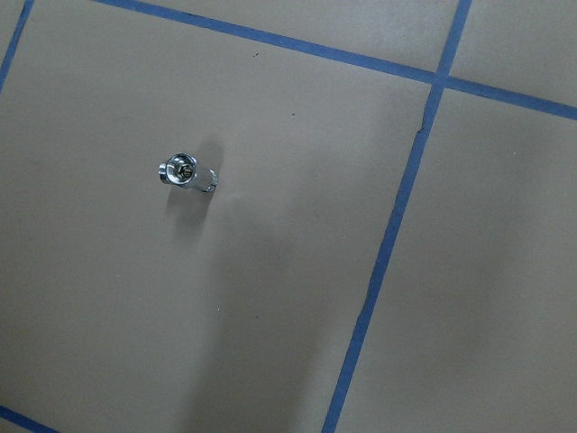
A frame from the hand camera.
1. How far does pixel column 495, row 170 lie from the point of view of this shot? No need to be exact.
Approx. 13 inches.
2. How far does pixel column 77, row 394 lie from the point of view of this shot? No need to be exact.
Approx. 15 inches.
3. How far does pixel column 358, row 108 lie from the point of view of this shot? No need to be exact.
Approx. 14 inches.
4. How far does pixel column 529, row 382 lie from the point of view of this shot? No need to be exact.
Approx. 13 inches.
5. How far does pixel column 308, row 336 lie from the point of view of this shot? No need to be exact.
Approx. 14 inches.
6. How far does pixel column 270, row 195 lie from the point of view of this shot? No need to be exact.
Approx. 14 inches.
